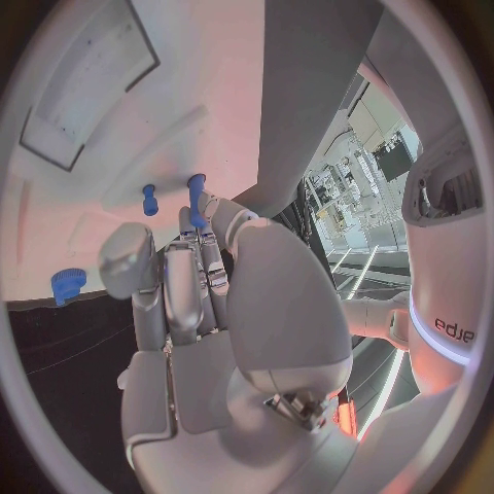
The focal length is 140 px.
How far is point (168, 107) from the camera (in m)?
0.06
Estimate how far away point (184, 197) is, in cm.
15.1
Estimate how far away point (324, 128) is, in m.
0.18
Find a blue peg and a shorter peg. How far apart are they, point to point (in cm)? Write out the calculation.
Blue peg: pixel (193, 189), depth ≈ 12.6 cm
Shorter peg: pixel (149, 199), depth ≈ 9.9 cm
Difference across the image ≈ 3.3 cm
Depth difference = 12.6 − 9.9 = 2.7 cm
Distance = √(difference across the image² + depth difference²) = √(3.3² + 2.7²) = 4.3 cm
